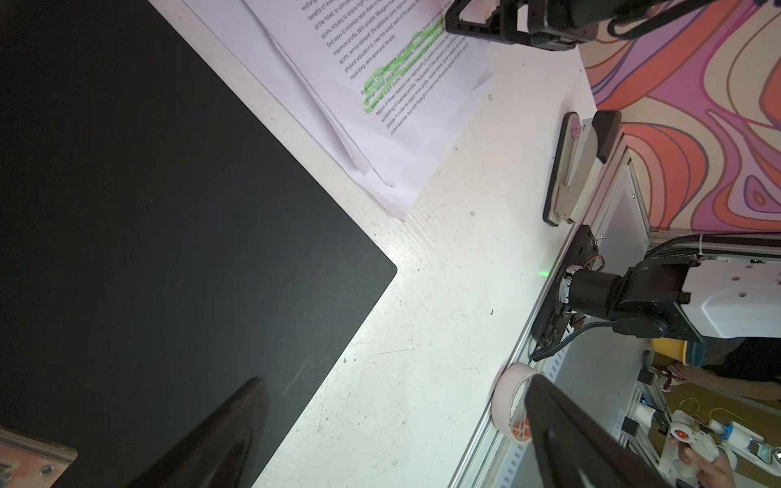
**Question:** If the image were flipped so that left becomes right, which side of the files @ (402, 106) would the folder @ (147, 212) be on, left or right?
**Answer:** right

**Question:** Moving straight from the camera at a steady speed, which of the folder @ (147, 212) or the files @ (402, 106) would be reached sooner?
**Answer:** the folder

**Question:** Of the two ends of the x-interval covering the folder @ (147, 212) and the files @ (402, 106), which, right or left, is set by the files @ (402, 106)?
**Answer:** right

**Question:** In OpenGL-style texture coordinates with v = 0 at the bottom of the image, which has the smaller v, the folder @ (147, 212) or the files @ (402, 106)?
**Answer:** the folder

